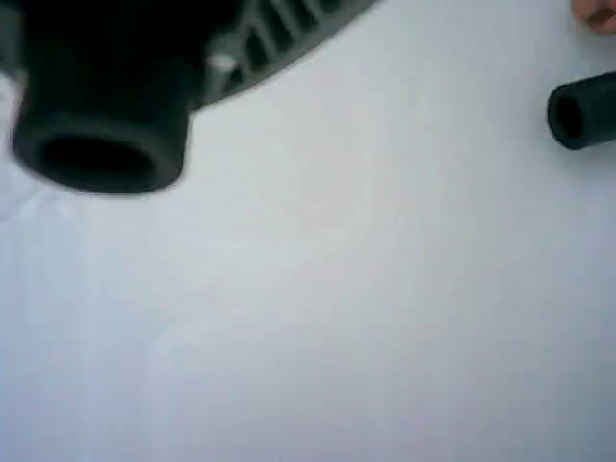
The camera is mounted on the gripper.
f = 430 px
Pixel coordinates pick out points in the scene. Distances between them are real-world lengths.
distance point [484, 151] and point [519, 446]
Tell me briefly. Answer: They're about 17.2 cm apart.
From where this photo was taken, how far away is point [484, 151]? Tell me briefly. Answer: Looks like 23.8 cm.
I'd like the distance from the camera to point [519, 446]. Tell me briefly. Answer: Depth: 25.5 cm.
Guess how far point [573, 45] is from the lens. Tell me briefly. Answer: Looks like 23.0 cm.
